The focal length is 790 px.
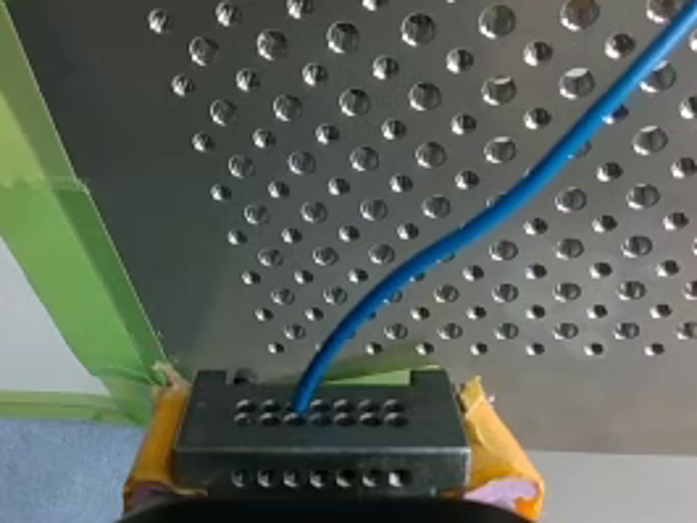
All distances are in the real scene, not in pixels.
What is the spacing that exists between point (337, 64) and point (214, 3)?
37 millimetres

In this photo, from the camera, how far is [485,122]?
0.233m

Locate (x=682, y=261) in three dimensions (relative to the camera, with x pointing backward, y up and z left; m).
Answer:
(-0.261, 0.000, -0.107)

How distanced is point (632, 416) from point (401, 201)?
14.2cm

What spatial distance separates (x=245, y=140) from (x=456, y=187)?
68mm

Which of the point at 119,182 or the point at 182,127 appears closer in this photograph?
the point at 182,127

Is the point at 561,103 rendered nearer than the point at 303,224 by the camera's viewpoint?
Yes

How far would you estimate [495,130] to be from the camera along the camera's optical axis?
0.235 metres

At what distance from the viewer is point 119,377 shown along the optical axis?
0.352 m

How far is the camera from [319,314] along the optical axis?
0.305m

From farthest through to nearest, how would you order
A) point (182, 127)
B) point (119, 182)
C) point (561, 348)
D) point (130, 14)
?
1. point (561, 348)
2. point (119, 182)
3. point (182, 127)
4. point (130, 14)

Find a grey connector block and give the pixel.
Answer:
(324,427)

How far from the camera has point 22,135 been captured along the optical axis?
0.849ft

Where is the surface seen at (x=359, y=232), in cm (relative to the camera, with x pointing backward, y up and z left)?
(-27.2, 1.0, -0.4)

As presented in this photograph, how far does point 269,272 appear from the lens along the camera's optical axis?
0.290 meters

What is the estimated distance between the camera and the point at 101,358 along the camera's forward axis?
0.343 metres

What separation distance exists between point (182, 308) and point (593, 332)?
0.155 m

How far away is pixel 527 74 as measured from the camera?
8.71 inches
